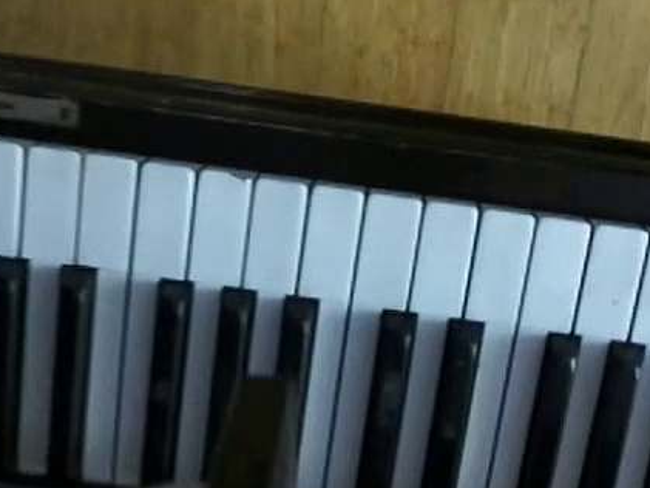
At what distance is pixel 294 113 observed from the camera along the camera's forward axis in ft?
1.65

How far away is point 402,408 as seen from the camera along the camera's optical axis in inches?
18.93

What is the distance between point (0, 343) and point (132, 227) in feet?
0.24

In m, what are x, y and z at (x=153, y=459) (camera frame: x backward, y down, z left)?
(-0.495, 0.094, 0.075)

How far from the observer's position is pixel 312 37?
1190mm

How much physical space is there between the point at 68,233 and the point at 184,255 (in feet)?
0.16

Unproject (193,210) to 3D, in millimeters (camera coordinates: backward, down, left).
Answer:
(-474, -14, 54)

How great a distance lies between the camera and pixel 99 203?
47.6 cm

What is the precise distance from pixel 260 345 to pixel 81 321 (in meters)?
0.08

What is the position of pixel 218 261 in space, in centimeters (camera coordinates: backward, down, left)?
(-47.8, 0.8, 4.4)

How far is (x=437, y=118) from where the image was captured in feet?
1.71

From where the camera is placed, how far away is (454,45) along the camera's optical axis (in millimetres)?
1177

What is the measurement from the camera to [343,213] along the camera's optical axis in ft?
1.54

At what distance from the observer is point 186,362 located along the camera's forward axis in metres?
0.49

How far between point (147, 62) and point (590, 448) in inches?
33.14

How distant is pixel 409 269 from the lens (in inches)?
18.60

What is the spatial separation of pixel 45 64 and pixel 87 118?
0.07 meters

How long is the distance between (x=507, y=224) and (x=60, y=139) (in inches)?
7.61
